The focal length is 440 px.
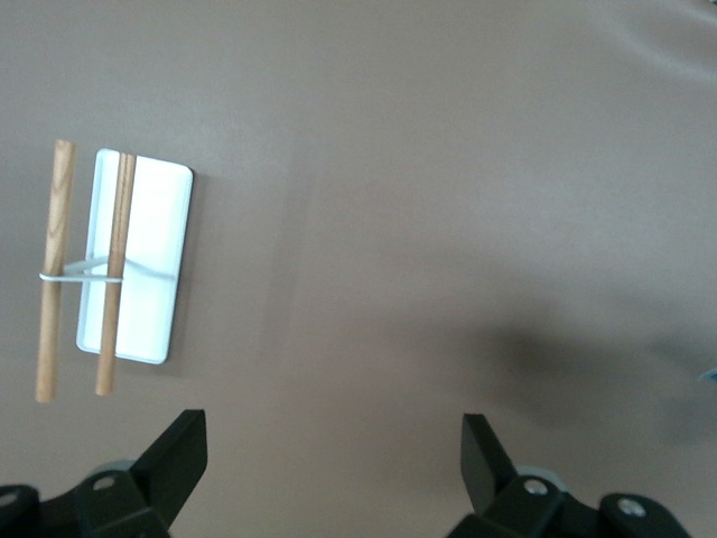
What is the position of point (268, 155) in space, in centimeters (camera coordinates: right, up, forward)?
(-10.7, 13.6, 49.7)

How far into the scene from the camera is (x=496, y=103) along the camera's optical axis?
49.6 centimetres

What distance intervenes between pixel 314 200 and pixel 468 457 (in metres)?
0.405

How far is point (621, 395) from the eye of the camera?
1.833 ft

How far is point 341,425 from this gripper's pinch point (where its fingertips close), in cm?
41.0

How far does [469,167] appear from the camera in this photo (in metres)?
0.507

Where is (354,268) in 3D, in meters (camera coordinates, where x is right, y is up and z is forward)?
(-0.009, 0.006, 0.521)

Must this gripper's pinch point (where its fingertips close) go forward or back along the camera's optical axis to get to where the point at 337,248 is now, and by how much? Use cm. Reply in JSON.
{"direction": "forward", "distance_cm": 35.3}

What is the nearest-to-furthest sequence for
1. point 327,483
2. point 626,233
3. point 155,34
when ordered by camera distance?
point 155,34 < point 626,233 < point 327,483

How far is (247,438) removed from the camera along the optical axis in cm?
55.2

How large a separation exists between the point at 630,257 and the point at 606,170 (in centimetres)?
11.1

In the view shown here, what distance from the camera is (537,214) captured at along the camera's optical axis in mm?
518

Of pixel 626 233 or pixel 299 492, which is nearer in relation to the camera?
pixel 626 233

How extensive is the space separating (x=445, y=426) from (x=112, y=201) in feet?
1.600

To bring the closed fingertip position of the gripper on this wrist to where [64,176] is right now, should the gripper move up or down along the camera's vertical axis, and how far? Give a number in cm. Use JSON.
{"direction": "up", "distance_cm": 14.6}

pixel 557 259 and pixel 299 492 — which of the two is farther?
pixel 299 492

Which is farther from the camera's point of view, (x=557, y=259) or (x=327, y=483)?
(x=327, y=483)

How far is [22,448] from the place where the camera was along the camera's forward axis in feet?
1.787

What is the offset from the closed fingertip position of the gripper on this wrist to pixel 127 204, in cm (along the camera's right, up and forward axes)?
(-20.9, 12.7, 23.8)

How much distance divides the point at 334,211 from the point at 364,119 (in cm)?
11.0

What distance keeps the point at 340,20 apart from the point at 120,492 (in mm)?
501

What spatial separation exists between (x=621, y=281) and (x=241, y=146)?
1.597 feet

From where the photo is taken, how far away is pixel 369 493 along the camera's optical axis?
57.0 cm

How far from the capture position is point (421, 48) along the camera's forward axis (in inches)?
19.06

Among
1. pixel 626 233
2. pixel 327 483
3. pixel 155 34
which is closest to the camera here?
pixel 155 34

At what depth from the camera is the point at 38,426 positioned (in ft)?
1.774

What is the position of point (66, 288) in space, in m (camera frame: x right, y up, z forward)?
(-0.353, -0.018, 0.515)
